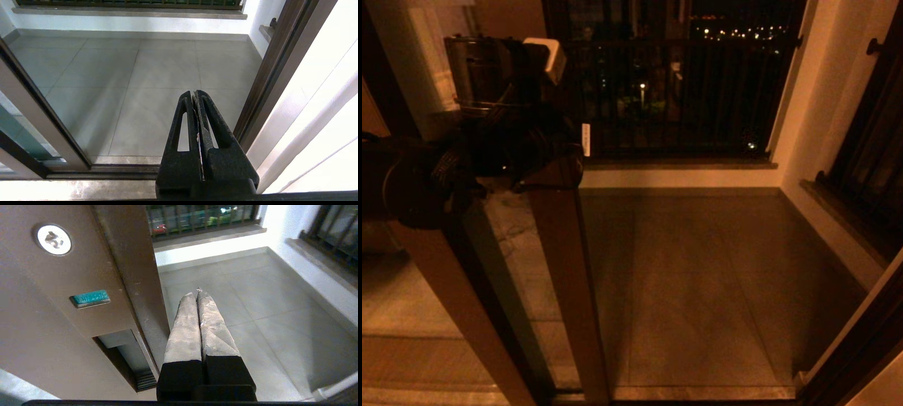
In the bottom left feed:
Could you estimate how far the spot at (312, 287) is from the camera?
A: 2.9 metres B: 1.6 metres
B
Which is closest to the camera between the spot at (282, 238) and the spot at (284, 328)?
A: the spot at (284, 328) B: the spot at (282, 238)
A
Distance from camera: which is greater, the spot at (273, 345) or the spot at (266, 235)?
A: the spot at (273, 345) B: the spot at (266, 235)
B
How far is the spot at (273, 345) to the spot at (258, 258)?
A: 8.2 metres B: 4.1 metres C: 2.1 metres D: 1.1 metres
D
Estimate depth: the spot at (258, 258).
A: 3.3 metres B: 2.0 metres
B
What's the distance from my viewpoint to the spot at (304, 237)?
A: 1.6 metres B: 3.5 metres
A
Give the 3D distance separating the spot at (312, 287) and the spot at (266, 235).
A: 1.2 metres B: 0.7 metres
B
